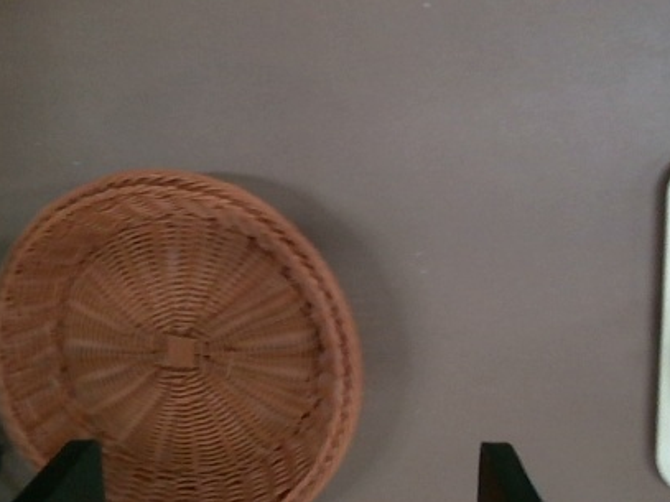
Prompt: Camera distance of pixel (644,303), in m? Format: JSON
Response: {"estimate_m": 0.472}

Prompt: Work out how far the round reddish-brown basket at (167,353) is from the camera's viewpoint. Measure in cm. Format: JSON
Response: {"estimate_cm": 50.9}

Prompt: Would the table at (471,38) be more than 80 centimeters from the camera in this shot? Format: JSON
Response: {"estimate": false}

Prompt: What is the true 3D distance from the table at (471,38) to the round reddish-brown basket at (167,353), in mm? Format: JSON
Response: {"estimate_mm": 334}

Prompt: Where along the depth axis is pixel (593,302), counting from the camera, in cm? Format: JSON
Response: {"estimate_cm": 47.8}

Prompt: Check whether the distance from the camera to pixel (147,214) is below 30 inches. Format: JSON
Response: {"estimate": true}

